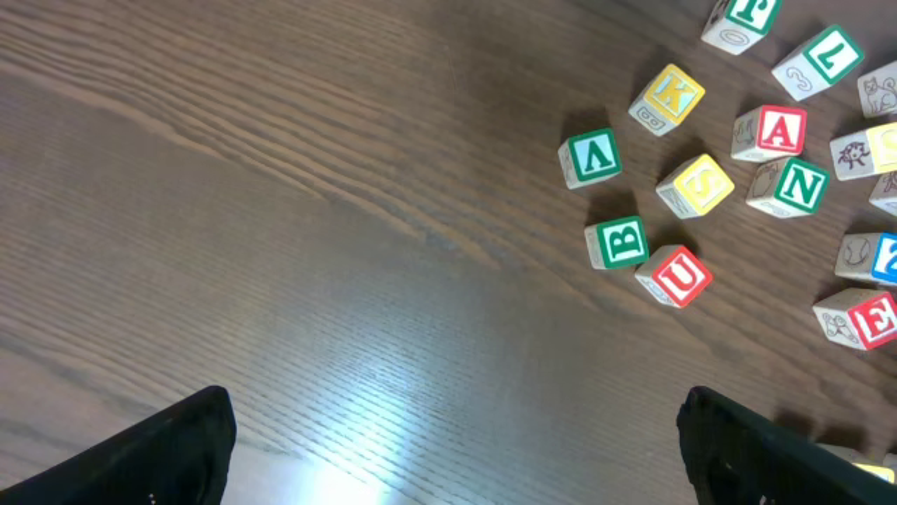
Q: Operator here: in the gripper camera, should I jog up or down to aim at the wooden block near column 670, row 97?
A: Up.
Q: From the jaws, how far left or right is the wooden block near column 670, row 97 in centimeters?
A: Right: 14 cm.
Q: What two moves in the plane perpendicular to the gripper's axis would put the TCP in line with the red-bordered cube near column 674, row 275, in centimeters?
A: Right: 15 cm, down: 7 cm.
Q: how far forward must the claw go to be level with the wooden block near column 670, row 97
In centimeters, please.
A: 24 cm.
